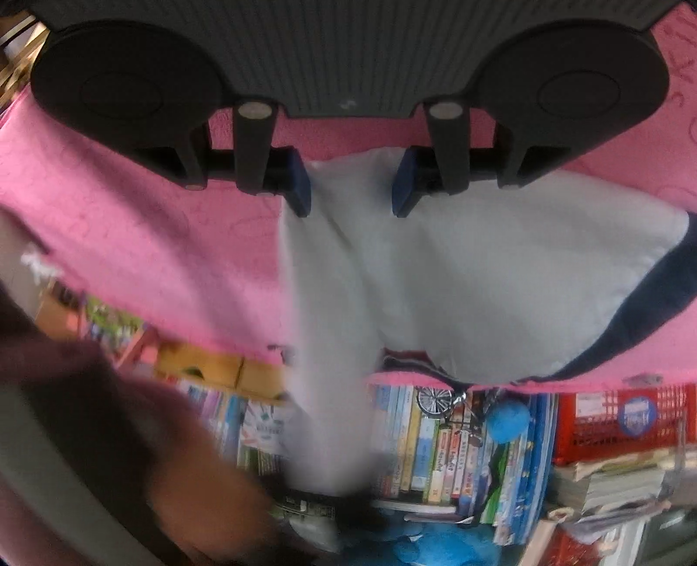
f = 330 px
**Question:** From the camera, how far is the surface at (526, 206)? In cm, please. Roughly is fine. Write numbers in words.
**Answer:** fourteen centimetres

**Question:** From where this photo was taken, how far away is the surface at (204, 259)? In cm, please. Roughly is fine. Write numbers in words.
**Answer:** twenty-nine centimetres

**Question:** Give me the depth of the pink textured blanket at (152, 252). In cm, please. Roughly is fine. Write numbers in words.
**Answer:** thirty centimetres

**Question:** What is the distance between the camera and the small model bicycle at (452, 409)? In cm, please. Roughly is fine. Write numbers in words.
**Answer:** fifty-two centimetres

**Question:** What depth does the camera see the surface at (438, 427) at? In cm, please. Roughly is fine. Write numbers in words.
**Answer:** fifty-four centimetres

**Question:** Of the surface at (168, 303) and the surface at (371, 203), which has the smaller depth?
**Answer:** the surface at (371, 203)

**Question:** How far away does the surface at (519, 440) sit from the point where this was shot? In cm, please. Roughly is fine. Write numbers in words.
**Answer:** forty-five centimetres

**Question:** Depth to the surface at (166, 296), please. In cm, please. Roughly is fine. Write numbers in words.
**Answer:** forty-two centimetres

